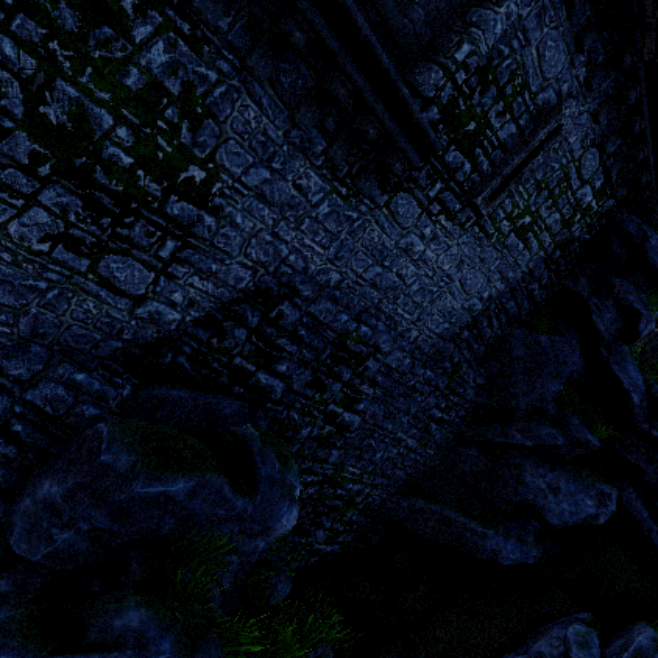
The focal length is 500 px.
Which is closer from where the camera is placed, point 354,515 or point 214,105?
point 214,105

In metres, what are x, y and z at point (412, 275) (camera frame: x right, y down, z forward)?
(1.72, -1.16, 10.54)

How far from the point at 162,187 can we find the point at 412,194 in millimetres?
4548

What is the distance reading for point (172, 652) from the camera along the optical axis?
670 cm

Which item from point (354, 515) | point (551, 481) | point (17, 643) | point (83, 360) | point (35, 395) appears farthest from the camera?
point (551, 481)

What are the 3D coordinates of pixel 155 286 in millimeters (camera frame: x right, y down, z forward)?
(-2636, -664, 7345)

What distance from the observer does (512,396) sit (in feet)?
48.6

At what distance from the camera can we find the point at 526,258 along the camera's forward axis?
1250 cm

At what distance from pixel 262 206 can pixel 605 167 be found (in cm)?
872

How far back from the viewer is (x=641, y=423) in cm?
1672

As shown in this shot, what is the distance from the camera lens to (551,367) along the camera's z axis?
14989 mm

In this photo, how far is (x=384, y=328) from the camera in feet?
35.7

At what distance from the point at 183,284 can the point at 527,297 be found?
9657 mm

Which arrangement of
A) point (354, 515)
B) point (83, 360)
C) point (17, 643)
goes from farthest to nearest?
point (354, 515) > point (83, 360) > point (17, 643)

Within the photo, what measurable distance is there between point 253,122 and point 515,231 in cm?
724

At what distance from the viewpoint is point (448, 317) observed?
12384 mm

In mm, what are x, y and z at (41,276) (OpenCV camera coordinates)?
(-3810, -701, 6309)

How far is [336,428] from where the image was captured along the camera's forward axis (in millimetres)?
11682

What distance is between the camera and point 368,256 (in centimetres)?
944

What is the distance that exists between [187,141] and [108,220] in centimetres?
148

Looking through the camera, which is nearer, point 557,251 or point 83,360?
point 83,360

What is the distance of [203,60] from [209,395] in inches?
209

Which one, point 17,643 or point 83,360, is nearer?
point 17,643
